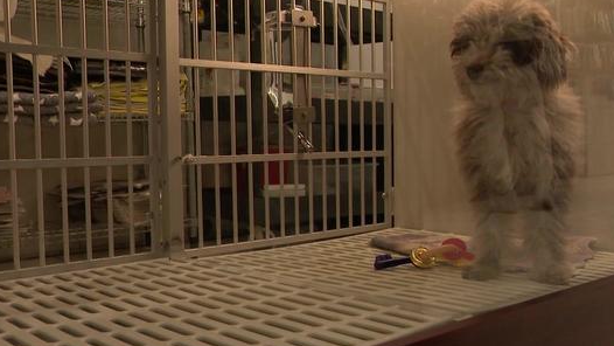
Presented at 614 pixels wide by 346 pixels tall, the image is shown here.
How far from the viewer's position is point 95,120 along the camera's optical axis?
1425 mm

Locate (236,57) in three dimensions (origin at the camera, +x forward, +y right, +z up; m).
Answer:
(1.40, -0.15, 0.24)

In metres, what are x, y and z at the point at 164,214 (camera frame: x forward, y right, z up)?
(1.34, -0.28, -0.08)

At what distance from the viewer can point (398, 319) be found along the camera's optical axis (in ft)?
2.69

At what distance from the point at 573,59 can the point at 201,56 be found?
0.72 m

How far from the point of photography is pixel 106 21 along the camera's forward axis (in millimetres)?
1252

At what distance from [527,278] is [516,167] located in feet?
0.57

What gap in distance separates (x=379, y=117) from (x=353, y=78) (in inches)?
5.2

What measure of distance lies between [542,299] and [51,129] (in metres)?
1.07

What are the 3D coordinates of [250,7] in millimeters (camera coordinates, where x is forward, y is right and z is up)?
(1419, -119, 347)

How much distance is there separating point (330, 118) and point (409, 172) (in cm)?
22

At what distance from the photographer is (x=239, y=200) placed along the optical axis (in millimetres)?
1439

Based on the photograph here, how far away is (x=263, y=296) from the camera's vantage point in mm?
1000

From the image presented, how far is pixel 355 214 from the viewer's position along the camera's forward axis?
1.63 metres

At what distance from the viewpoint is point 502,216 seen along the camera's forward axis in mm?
1046

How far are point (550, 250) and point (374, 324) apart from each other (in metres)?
0.37

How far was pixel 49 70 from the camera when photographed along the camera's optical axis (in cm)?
141

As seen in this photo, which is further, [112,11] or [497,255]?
[112,11]

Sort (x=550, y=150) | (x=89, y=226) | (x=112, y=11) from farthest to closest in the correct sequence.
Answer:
(x=112, y=11), (x=89, y=226), (x=550, y=150)

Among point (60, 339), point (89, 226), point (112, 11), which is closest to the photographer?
point (60, 339)

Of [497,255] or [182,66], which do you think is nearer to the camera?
[497,255]

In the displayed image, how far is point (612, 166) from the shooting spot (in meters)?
1.09

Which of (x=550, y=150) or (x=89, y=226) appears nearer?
(x=550, y=150)
